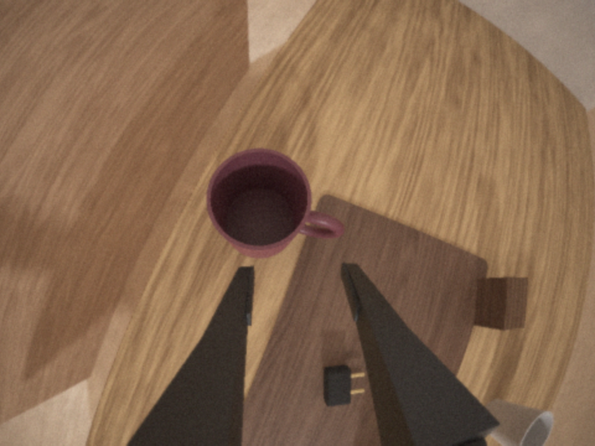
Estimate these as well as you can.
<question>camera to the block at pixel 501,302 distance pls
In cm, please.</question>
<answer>26.9 cm</answer>
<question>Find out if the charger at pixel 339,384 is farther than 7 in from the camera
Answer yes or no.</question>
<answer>yes</answer>
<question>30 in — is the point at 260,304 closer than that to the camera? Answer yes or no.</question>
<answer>yes</answer>
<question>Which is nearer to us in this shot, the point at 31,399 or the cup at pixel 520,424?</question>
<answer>the cup at pixel 520,424</answer>
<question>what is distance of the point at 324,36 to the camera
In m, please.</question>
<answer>0.362 m</answer>
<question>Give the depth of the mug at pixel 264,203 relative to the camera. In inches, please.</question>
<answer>11.9 in</answer>
